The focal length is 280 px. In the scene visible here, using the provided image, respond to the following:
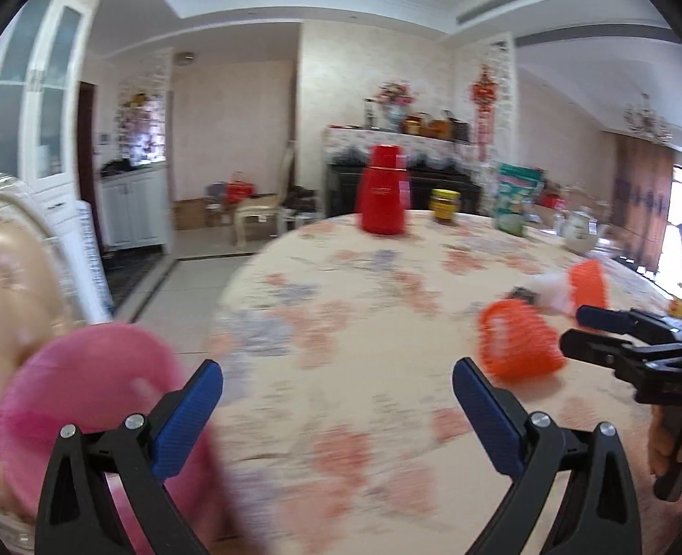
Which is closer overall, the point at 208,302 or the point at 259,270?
the point at 259,270

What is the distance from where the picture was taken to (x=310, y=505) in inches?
5.59

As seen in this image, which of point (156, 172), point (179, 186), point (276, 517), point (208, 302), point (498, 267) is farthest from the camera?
point (179, 186)

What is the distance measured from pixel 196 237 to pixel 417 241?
327.8 cm

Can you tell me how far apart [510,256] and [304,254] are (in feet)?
1.692

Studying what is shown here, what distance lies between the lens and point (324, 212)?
2.639 metres

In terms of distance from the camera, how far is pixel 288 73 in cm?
317.4

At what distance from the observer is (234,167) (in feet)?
11.871

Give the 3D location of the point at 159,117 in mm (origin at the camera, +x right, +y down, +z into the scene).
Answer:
(-2043, -1829, 2285)

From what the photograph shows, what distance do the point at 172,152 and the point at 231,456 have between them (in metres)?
4.400

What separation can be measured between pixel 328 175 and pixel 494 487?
2.593m

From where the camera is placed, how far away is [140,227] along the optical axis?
2484mm

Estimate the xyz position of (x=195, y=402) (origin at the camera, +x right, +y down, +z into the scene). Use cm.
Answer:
(-5.0, 4.3, 8.0)

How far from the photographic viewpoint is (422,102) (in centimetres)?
255.0

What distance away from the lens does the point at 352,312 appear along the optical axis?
0.376 metres

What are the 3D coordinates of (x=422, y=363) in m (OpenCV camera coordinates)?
(0.088, 0.093, 0.284)

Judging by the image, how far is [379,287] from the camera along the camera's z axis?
444 millimetres

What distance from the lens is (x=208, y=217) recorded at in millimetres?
3591

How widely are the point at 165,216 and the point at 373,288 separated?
9.805 feet

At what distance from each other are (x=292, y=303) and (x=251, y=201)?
9.119 feet

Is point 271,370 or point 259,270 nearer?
point 271,370

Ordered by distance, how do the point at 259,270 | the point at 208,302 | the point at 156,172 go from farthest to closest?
1. the point at 156,172
2. the point at 208,302
3. the point at 259,270

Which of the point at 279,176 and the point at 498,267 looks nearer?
the point at 498,267
